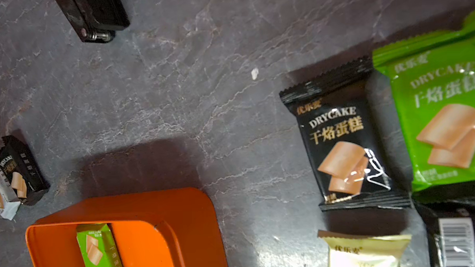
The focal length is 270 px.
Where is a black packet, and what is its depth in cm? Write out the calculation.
Location: (328, 105)
Opposite edges: (324, 73), (361, 207)
Size in the image = sqrt((361 - 324)^2 + (207 - 73)^2) = 139 px
Actual size: about 8.2 cm
Distance from the camera = focal length * actual size / size in the image = 270 * 8.2 / 139 = 15.9 cm
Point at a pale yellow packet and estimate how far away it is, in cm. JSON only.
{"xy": [365, 258], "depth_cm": 17.0}
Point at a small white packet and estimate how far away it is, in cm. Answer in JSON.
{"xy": [3, 197], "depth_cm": 35.2}
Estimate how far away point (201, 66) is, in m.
0.208
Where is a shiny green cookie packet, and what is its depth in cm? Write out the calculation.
Location: (438, 68)
Opposite edges: (432, 32), (466, 180)
Size in the image = sqrt((466 - 432)^2 + (180 - 32)^2) = 152 px
Actual size: about 7.4 cm
Distance from the camera = focal length * actual size / size in the image = 270 * 7.4 / 152 = 13.1 cm
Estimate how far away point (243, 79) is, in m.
0.196
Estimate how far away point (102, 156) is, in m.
0.278
